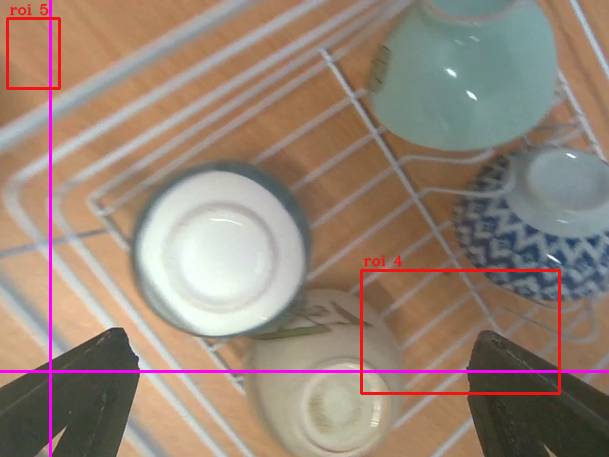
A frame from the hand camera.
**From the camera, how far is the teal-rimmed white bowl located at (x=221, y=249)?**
It's roughly 7.9 inches from the lens.

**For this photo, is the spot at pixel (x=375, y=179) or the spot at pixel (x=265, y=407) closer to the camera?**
It looks like the spot at pixel (x=265, y=407) is nearer.

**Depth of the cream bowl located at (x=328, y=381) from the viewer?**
It's about 8.4 inches away.

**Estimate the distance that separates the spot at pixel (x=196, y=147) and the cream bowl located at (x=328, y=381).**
7.0 inches

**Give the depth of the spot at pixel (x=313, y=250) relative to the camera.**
The camera is 11.2 inches from the spot at pixel (x=313, y=250).

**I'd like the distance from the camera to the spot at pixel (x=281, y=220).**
It's about 8.5 inches away.

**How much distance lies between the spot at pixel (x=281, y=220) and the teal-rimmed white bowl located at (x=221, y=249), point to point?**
Roughly 1.5 inches in a straight line.

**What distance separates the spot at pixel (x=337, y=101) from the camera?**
11.4 inches from the camera.

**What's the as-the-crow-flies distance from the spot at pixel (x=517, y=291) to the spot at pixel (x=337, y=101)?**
~7.4 inches

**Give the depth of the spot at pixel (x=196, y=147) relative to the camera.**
It's about 10.4 inches away.

